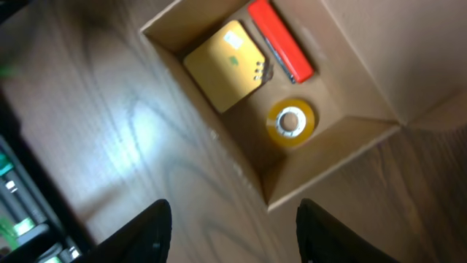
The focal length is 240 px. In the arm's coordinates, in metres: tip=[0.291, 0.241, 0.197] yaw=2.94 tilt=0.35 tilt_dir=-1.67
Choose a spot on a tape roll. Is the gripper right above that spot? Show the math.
Tape roll: at (287, 136)
Where the gripper would land: (237, 157)
Error right in the picture ≈ 0.059 m
Error up in the picture ≈ 0.013 m
Picture right, in the arm's axes = (cos(yaw), sin(yaw)) = (cos(2.94), sin(2.94)) = (-0.980, 0.200)
Picture up, in the arm's axes = (-sin(yaw), cos(yaw)) = (-0.200, -0.980)
Move = error right × picture right + error up × picture up = 0.059 × (-0.980, 0.200) + 0.013 × (-0.200, -0.980) = (-0.060, -0.001) m
New position = tip + move = (0.291, 0.241) + (-0.060, -0.001) = (0.231, 0.240) m
Distance to move = √((-0.060)² + (-0.001)²) = 0.060 m
Lined up (within 0.02 m)? 0.060 ≥ 0.02, so no
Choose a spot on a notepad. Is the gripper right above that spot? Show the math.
Notepad: at (224, 64)
Where the gripper would land: (237, 157)
Error right in the picture ≈ -0.017 m
Error up in the picture ≈ 0.098 m
Picture right, in the arm's axes = (cos(yaw), sin(yaw)) = (cos(2.94), sin(2.94)) = (-0.980, 0.200)
Picture up, in the arm's axes = (-sin(yaw), cos(yaw)) = (-0.200, -0.980)
Move = error right × picture right + error up × picture up = -0.017 × (-0.980, 0.200) + 0.098 × (-0.200, -0.980) = (-0.003, -0.099) m
New position = tip + move = (0.291, 0.241) + (-0.003, -0.099) = (0.288, 0.142) m
Distance to move = √((-0.003)² + (-0.099)²) = 0.099 m
Lined up (within 0.02 m)? 0.099 ≥ 0.02, so no
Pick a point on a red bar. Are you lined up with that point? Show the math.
Red bar: at (271, 26)
Where the gripper would land: (237, 157)
Error right in the picture ≈ 0.035 m
Error up in the picture ≈ 0.132 m
Picture right, in the arm's axes = (cos(yaw), sin(yaw)) = (cos(2.94), sin(2.94)) = (-0.980, 0.200)
Picture up, in the arm's axes = (-sin(yaw), cos(yaw)) = (-0.200, -0.980)
Move = error right × picture right + error up × picture up = 0.035 × (-0.980, 0.200) + 0.132 × (-0.200, -0.980) = (-0.061, -0.122) m
New position = tip + move = (0.291, 0.241) + (-0.061, -0.122) = (0.230, 0.119) m
Distance to move = √((-0.061)² + (-0.122)²) = 0.136 m
Lined up (within 0.02 m)? 0.136 ≥ 0.02, so no
